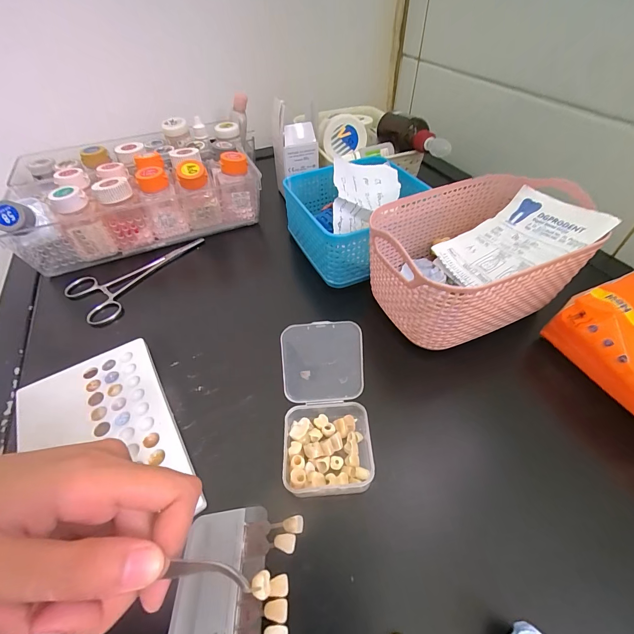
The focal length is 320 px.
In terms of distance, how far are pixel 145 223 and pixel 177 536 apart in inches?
12.32

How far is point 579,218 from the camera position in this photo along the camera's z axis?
9.86 inches

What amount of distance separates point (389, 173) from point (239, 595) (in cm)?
35.9

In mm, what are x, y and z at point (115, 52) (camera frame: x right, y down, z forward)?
(-334, -437, 535)

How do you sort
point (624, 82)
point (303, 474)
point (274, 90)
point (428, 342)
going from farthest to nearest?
point (274, 90) > point (624, 82) > point (428, 342) > point (303, 474)

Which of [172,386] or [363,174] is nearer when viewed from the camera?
[172,386]

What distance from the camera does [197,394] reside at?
25.4cm

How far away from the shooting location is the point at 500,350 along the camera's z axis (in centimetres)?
31.7

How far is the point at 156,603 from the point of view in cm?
13.2

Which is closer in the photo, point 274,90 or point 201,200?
point 201,200

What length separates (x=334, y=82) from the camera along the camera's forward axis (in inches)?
25.28

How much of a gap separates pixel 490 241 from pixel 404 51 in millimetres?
446

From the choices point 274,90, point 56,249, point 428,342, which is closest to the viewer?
point 428,342

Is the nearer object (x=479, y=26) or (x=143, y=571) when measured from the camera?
(x=143, y=571)

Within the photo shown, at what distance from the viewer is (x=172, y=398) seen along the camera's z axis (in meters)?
0.250

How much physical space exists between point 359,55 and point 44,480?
710 mm

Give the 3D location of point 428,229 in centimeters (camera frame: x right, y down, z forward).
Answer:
(10.8, -8.4, 31.2)

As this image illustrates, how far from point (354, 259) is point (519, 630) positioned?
0.258m

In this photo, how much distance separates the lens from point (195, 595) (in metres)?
0.165

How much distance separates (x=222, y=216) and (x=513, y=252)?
0.306 meters

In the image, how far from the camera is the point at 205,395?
253mm

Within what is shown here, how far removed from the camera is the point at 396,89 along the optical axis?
22.56 inches

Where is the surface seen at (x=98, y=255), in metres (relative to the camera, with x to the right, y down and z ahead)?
(-0.240, -0.068, 0.355)
